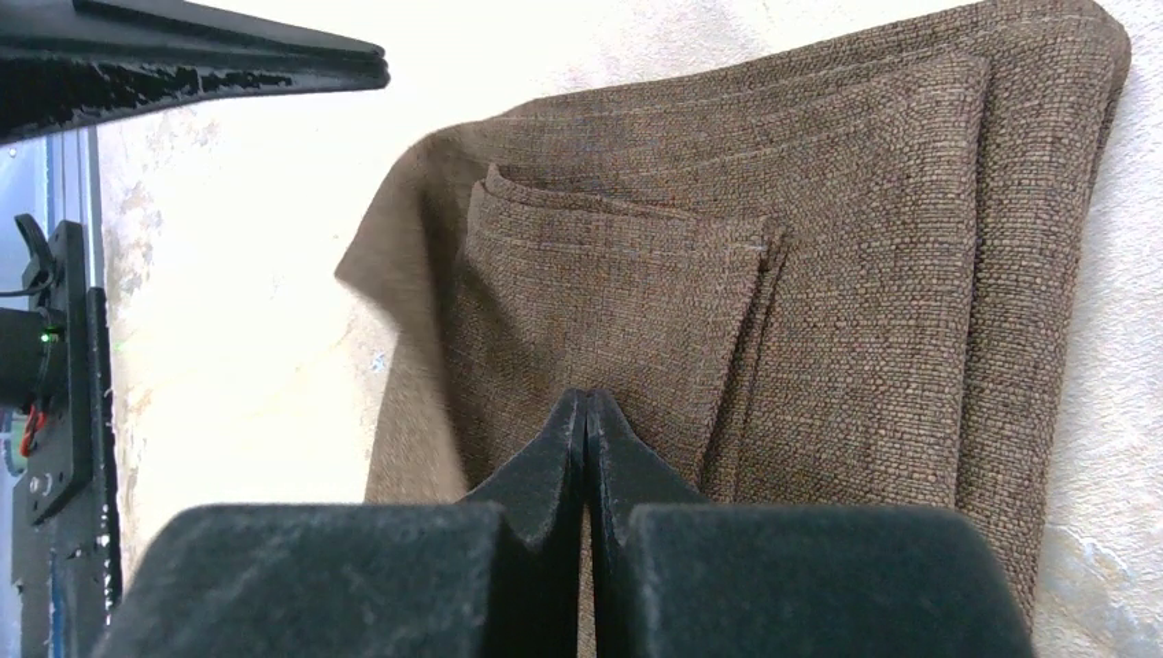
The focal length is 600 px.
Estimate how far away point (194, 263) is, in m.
0.31
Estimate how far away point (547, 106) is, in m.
0.17
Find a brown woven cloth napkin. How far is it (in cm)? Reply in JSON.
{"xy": [757, 243], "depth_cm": 12.9}
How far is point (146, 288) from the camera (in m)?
0.34
